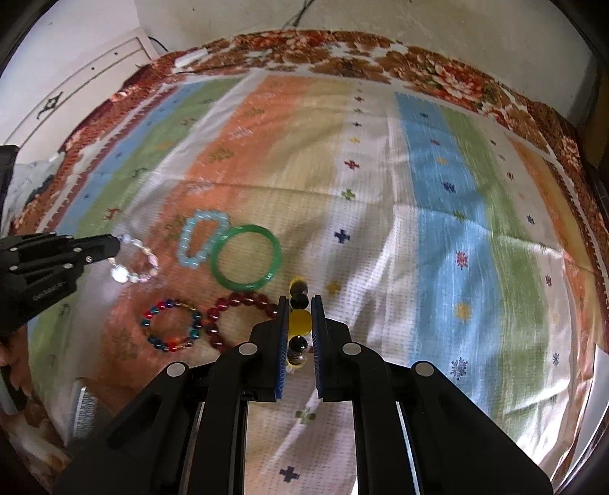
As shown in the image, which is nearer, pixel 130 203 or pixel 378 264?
pixel 378 264

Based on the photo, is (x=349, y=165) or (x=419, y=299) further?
(x=349, y=165)

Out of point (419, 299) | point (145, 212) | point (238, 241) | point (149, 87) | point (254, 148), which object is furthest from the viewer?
point (149, 87)

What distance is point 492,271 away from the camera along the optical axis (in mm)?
208

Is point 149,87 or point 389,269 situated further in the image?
point 149,87

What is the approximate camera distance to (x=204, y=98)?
1.411 feet

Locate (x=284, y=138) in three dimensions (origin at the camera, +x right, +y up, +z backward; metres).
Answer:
(-0.029, 0.167, -0.324)

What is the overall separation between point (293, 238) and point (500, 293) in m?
0.247

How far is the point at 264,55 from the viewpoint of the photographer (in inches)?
22.05

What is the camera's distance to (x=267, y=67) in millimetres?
518

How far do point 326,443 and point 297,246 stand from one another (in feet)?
0.598

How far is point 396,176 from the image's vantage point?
0.279 m

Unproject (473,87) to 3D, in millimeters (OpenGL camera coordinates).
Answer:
(534, 509, -449)

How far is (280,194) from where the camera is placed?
26.6 cm

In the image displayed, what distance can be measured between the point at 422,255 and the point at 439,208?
0.076m

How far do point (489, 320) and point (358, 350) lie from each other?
0.210 metres

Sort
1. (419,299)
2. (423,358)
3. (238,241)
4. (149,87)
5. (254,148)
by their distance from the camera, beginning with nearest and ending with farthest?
(423,358) → (419,299) → (238,241) → (254,148) → (149,87)

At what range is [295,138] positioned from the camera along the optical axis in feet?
1.061

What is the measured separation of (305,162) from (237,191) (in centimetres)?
9.6

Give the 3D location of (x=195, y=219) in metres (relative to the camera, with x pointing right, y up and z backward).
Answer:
(-0.126, 0.036, -0.252)

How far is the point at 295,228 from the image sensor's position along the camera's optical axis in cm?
24.3

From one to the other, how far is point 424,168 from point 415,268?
0.549 ft

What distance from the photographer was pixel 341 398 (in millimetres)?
65
